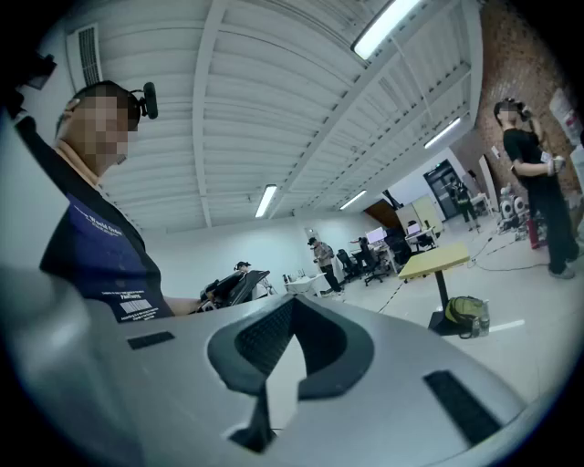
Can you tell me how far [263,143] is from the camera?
1.84m

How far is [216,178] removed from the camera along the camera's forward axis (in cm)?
215.7

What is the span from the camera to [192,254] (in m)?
2.91

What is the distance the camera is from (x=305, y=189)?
3.60 metres

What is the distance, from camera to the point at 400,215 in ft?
18.54

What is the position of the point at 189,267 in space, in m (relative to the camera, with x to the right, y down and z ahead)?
(-2.467, 0.867, 2.777)

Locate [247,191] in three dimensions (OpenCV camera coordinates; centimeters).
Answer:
(-98.3, -88.2, 285.8)

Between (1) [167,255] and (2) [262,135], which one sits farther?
(1) [167,255]

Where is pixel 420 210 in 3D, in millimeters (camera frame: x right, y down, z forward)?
(5701, -950, 4826)

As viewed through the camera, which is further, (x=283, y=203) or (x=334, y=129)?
(x=283, y=203)

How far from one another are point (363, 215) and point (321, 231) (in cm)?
313.9

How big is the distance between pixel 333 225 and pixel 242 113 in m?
4.62

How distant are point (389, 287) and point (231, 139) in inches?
150.66

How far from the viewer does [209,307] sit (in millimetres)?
247

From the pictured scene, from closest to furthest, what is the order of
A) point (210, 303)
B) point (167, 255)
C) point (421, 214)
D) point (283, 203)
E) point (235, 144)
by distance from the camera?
point (210, 303) < point (235, 144) < point (167, 255) < point (283, 203) < point (421, 214)

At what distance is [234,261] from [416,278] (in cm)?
411.4

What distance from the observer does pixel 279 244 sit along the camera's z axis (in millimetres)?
4006

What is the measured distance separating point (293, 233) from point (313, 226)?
2.672 ft

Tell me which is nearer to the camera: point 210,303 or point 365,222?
point 210,303

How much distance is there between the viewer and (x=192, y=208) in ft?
8.56

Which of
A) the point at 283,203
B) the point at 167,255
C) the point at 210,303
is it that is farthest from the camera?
the point at 283,203

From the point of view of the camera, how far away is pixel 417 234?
2438mm

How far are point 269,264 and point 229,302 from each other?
3.53m
